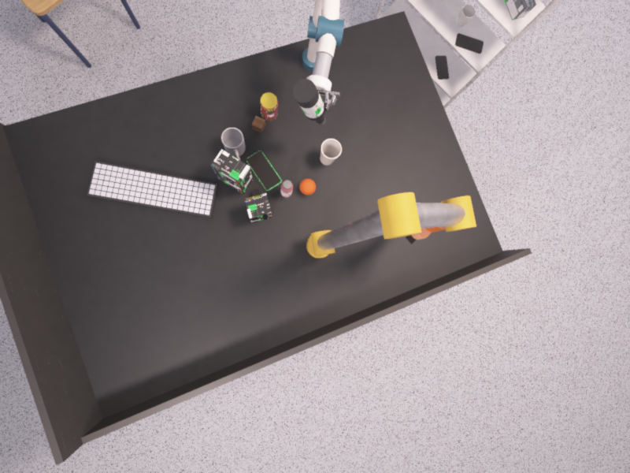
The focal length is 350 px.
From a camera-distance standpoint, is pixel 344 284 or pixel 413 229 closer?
pixel 413 229

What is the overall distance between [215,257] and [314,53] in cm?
83.3

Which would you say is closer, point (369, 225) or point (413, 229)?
point (413, 229)

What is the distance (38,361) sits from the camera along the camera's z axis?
97.8 centimetres

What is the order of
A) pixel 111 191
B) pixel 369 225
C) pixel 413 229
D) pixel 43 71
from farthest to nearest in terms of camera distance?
pixel 43 71 > pixel 111 191 > pixel 369 225 > pixel 413 229

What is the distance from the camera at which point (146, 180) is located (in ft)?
4.064

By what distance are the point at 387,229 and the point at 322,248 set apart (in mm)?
496

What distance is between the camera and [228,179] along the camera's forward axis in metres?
1.166

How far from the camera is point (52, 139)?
4.039 feet

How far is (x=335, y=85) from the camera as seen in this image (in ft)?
4.514

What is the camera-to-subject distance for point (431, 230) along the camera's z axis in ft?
3.313

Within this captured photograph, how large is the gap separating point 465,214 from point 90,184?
122.2cm

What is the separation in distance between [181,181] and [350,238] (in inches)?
28.01

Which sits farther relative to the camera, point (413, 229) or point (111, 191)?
point (111, 191)

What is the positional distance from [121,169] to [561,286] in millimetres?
2620

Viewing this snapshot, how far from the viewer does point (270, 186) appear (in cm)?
129.8

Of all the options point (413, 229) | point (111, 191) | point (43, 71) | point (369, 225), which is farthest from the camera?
point (43, 71)

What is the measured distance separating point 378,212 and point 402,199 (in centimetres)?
8.0

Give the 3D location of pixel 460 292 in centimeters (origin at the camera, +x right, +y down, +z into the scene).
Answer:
(92.9, 36.0, 221.9)

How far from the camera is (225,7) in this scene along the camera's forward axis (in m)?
2.221

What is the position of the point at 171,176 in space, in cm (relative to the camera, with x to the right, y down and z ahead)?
(-51.9, -21.5, 125.3)

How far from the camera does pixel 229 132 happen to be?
1.248 meters

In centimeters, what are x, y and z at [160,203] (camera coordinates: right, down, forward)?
(-55.1, -11.6, 123.7)
